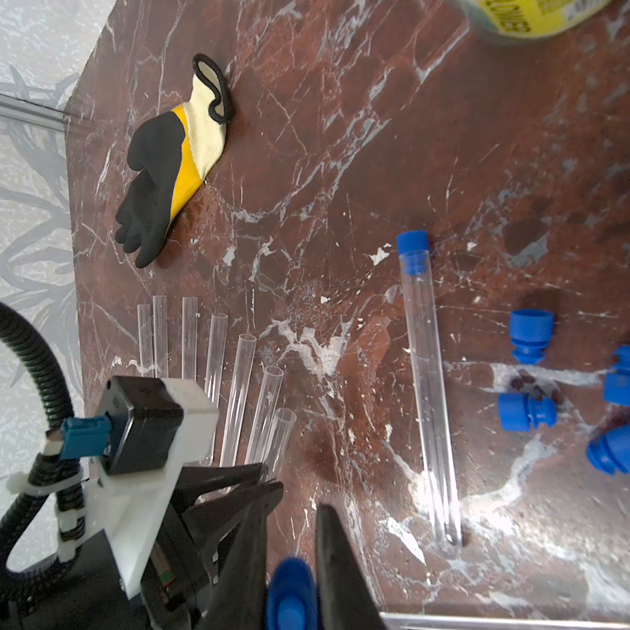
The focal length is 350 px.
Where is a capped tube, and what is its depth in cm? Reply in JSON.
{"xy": [423, 382], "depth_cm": 19.5}
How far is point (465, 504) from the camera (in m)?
0.185
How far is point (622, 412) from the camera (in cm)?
14.0
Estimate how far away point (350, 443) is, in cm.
23.7
